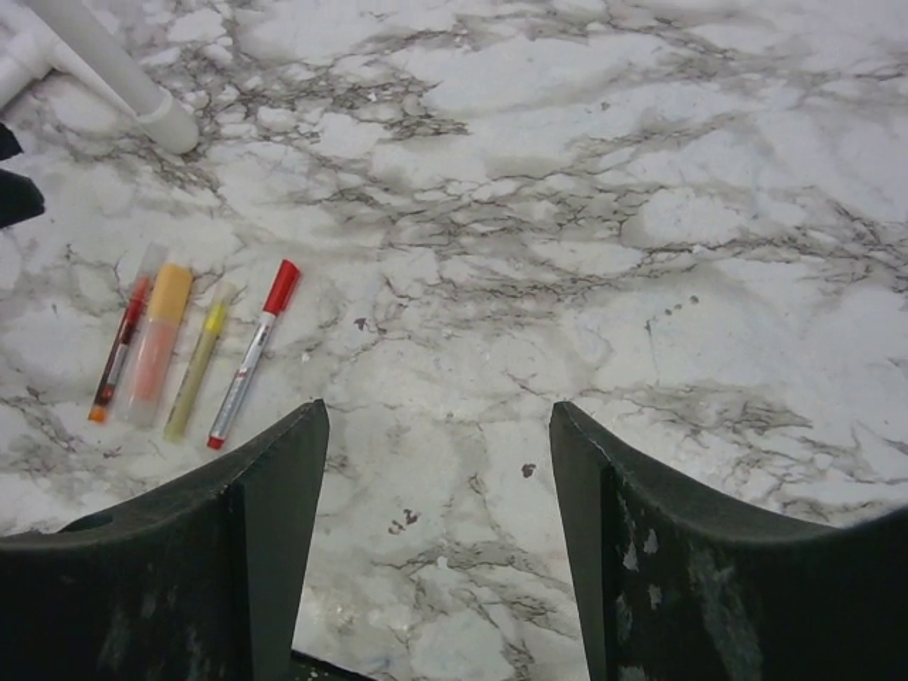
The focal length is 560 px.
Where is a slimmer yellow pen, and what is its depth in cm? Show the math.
Location: (224, 291)
Edge pixels: (170, 440), (228, 283)
Span in the image = √((228 − 170)² + (440 − 283)²) = 167 px
Real span ≈ 11.9 cm
Depth = focal length × real span ÷ span in the image = 560 × 11.9 ÷ 167 = 39.9 cm
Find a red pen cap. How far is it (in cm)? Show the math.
Location: (288, 275)
Edge pixels: (271, 312), (293, 264)
Span in the image = √((293 − 271)² + (312 − 264)²) = 53 px
Real span ≈ 3.8 cm
Depth = focal length × real span ÷ span in the image = 560 × 3.8 ÷ 53 = 40.2 cm
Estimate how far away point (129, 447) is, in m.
0.39
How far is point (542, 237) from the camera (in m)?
0.39
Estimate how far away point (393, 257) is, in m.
0.40
